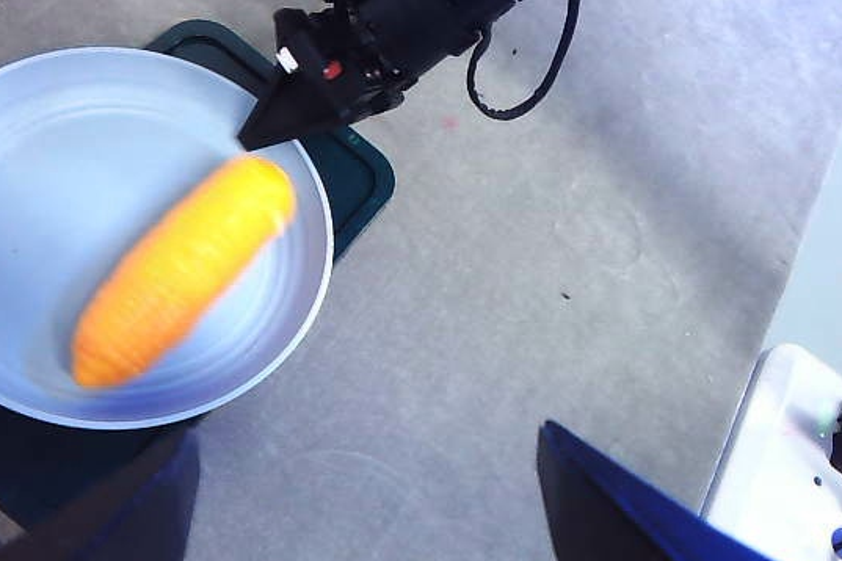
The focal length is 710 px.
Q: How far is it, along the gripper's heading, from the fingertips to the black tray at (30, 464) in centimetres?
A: 15.9
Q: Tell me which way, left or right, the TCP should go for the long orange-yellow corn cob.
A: left
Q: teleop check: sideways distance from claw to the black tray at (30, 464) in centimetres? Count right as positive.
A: -15.0
